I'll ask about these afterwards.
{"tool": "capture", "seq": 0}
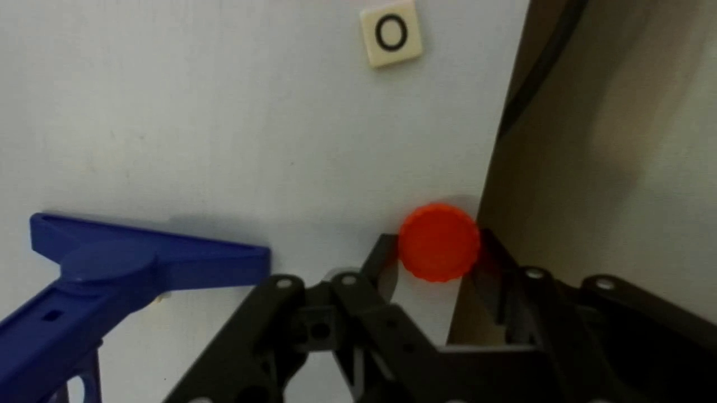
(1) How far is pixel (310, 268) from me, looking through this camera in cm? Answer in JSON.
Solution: {"result_cm": 17.5}
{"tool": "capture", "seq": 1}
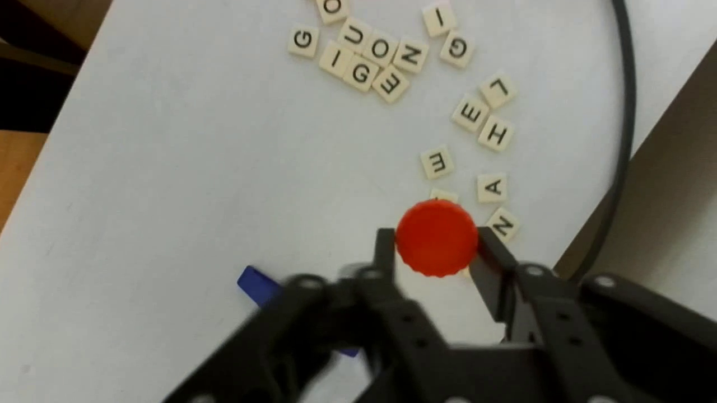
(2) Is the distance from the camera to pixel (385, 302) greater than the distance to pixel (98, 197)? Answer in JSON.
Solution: {"result": false}
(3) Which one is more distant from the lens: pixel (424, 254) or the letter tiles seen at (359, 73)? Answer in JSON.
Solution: {"result": "letter tiles seen at (359, 73)"}
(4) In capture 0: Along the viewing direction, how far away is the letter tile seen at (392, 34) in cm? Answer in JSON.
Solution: {"result_cm": 14.0}
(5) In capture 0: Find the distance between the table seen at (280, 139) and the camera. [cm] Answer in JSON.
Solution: {"result_cm": 15.7}
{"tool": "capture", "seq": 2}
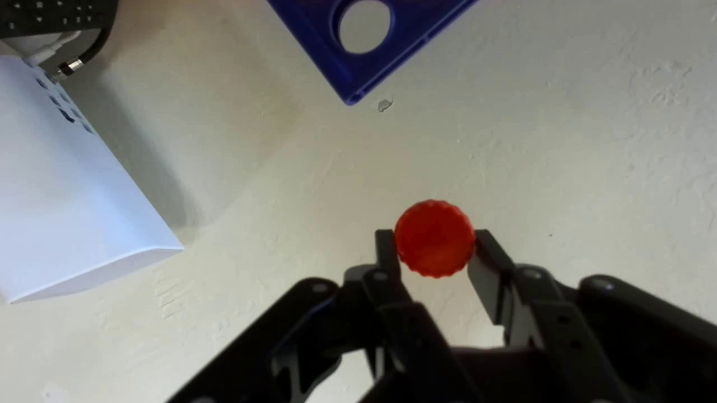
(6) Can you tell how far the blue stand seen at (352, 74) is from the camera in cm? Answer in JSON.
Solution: {"result_cm": 17.2}
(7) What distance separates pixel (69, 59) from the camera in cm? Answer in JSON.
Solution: {"result_cm": 36.7}
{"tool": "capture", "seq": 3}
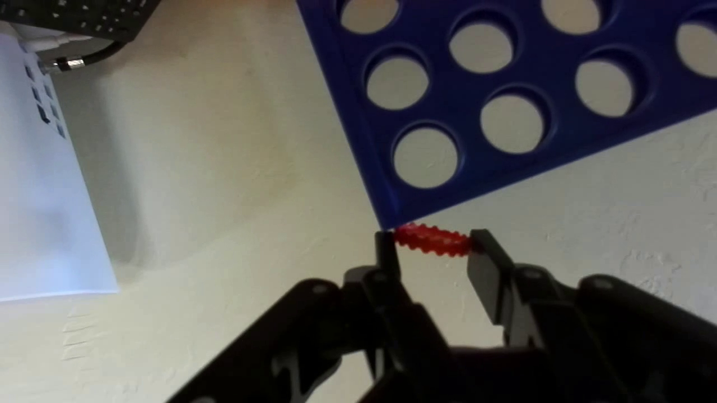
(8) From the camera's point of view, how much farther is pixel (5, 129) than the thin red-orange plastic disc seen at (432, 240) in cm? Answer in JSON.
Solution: {"result_cm": 10.7}
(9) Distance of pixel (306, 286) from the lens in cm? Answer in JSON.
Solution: {"result_cm": 12.0}
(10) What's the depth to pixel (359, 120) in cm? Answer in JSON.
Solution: {"result_cm": 15.2}
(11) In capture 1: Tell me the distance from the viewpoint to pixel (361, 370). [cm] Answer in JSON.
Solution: {"result_cm": 30.0}
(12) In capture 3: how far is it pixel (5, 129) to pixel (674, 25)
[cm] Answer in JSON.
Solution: {"result_cm": 36.3}
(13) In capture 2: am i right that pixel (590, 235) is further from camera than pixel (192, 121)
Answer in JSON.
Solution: {"result": false}
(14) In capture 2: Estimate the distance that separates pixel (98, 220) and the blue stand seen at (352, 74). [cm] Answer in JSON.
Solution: {"result_cm": 23.8}
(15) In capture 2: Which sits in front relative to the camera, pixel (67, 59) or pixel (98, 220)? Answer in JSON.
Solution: {"result": "pixel (98, 220)"}
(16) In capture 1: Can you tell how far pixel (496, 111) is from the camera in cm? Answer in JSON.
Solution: {"result_cm": 27.2}
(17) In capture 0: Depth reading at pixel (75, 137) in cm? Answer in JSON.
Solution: {"result_cm": 16.1}
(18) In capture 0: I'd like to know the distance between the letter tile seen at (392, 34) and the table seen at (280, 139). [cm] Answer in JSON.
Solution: {"result_cm": 5.6}
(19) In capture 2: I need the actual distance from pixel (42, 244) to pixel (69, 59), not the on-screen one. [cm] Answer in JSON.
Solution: {"result_cm": 17.9}
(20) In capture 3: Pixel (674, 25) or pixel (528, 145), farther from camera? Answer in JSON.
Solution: {"result": "pixel (528, 145)"}
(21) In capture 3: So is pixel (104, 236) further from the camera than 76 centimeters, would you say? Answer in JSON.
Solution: {"result": false}
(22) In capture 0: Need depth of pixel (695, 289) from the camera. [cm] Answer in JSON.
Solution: {"result_cm": 15.1}
